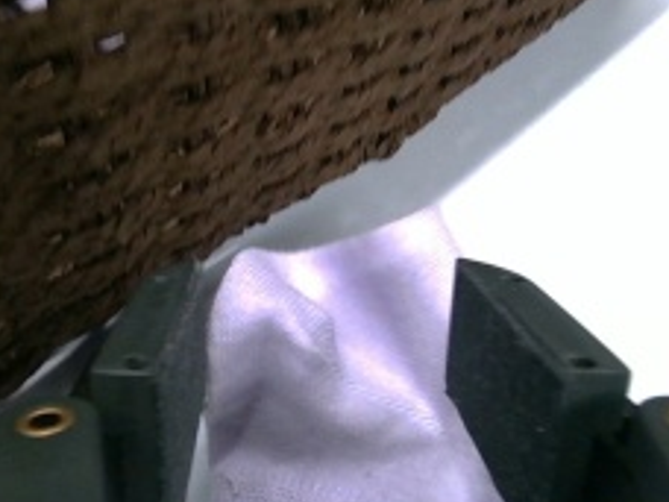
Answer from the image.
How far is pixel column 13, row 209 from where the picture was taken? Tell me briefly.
It's about 9.7 cm away.
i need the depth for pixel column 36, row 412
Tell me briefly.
6.6 cm or so.
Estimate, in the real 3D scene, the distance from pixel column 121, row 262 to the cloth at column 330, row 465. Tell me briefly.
About 6.1 cm, straight-line.
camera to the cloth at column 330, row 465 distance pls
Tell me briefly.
I'd say 12.6 cm.
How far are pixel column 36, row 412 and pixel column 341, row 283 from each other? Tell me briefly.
Roughly 10.2 cm in a straight line.
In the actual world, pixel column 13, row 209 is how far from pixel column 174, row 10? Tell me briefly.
Straight line: 4.0 cm.
